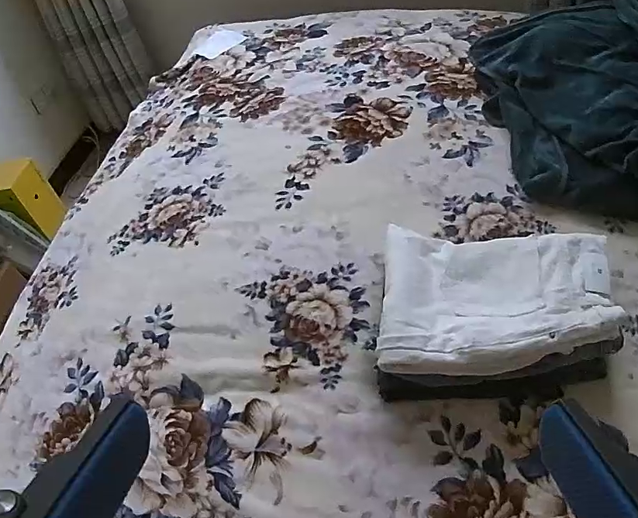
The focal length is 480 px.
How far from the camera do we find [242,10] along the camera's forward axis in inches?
64.34

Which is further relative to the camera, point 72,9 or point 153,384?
point 72,9

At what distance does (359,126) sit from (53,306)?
0.723 meters

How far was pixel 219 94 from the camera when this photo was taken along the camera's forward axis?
1.159m

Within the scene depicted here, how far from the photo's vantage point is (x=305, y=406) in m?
0.612

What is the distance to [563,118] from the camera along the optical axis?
2.558ft

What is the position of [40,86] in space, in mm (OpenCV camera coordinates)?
(-1245, -762, 1744)

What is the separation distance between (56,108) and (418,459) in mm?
2091

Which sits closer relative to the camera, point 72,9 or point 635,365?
point 635,365

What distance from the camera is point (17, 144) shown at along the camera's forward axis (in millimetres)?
1672

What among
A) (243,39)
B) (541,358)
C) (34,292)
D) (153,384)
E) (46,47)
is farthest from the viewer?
(46,47)

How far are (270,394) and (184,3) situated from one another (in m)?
1.649

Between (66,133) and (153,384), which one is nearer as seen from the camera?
(153,384)

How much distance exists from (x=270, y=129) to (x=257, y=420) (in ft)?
2.112

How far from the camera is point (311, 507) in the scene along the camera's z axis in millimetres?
523

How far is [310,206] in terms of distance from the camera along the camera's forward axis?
0.841m

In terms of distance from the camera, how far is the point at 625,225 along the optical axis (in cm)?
69.2

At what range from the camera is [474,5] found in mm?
1422

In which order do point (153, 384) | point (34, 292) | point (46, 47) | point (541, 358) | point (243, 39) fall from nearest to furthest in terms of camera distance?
point (541, 358)
point (153, 384)
point (34, 292)
point (243, 39)
point (46, 47)

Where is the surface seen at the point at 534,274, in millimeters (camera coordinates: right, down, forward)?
(275, 20, 563)

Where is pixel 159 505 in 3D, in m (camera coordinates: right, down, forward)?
(-0.218, 0.329, 0.550)

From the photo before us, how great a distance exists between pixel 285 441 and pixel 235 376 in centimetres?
12.5

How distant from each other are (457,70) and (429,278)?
0.655 meters
